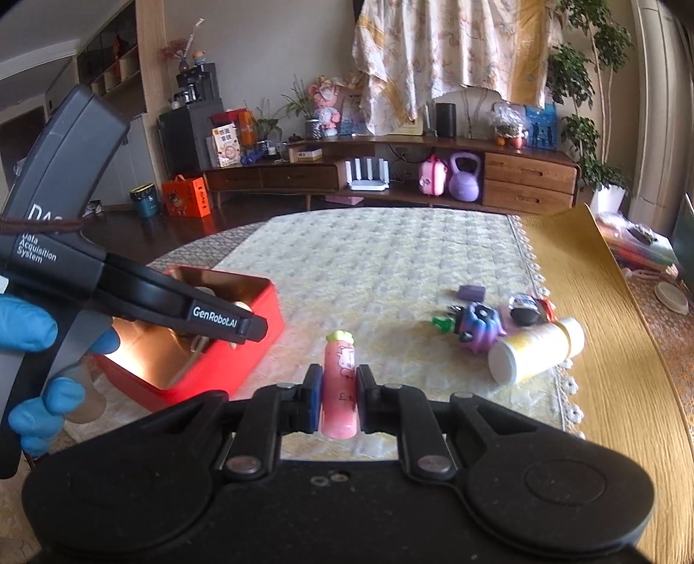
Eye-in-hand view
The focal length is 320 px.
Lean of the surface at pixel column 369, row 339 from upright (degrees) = 90
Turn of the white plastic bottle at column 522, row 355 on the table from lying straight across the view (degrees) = 10
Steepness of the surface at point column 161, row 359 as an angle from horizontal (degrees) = 2
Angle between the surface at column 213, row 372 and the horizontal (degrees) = 89
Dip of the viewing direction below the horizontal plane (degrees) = 32
